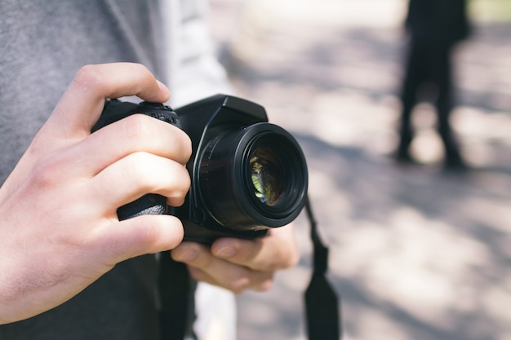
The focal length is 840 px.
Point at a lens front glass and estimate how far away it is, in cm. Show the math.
Location: (267, 175)
Edge pixels: (262, 145), (272, 205)
Span in pixels = sqrt((272 - 262)^2 + (205 - 145)^2) = 61 px
Actual span: about 3.9 cm
Depth = focal length * actual span / span in pixels = 840 * 3.9 / 61 = 53.7 cm
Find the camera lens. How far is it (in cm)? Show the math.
Location: (253, 178)
Edge pixels: (200, 192), (305, 164)
Span in pixels = sqrt((305 - 200)^2 + (192 - 164)^2) = 109 px
Actual span: about 6.7 cm
Depth = focal length * actual span / span in pixels = 840 * 6.7 / 109 = 51.6 cm
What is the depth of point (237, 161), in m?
0.50
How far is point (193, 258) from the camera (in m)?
0.54
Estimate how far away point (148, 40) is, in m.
0.56
